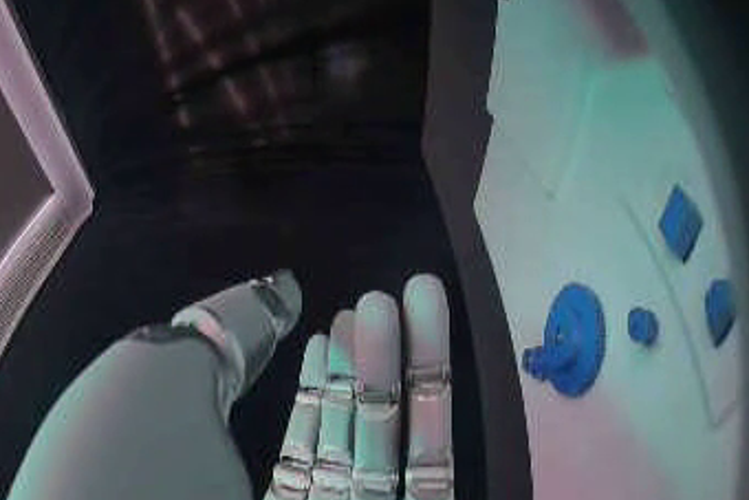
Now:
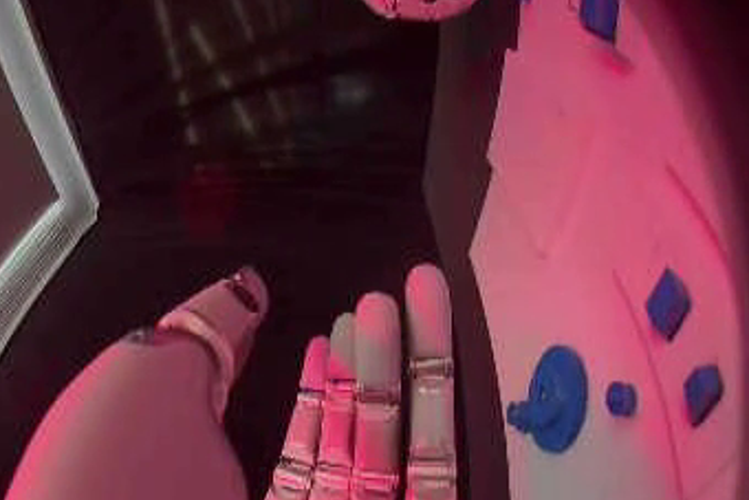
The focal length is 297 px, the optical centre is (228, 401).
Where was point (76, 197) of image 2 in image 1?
[71, 190]
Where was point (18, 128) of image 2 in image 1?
[9, 127]
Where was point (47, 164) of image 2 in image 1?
[40, 158]
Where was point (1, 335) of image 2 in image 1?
[2, 335]
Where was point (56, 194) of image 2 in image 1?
[51, 189]
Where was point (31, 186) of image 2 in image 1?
[26, 182]
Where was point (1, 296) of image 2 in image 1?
[0, 295]
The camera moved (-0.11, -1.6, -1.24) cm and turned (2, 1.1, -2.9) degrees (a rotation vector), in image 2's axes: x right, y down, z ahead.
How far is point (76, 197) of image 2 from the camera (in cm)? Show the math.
Same point in image 1: (71, 190)
Lens distortion: too large to triangulate
Depth ≈ 145.9 cm
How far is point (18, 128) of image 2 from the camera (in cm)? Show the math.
Same point in image 1: (9, 127)
Lens distortion: too large to triangulate
Depth ≈ 108.2 cm
